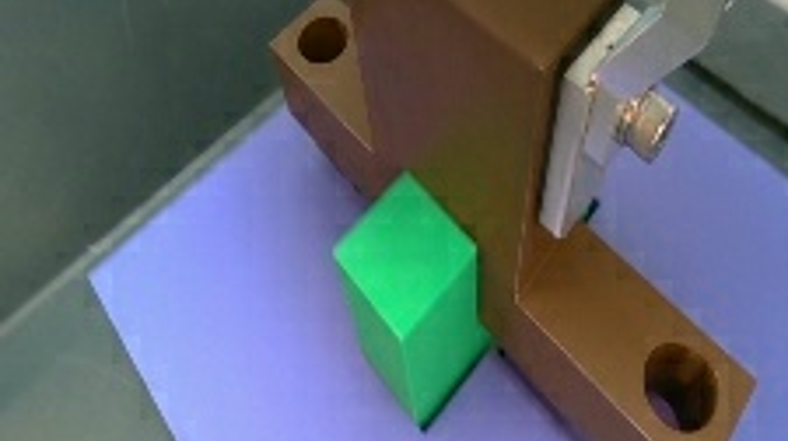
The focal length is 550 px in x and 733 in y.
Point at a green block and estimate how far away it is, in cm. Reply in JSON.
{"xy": [408, 271], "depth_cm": 15.5}
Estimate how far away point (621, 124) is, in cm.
10.9
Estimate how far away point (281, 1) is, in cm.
31.7
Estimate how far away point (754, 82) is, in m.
0.311
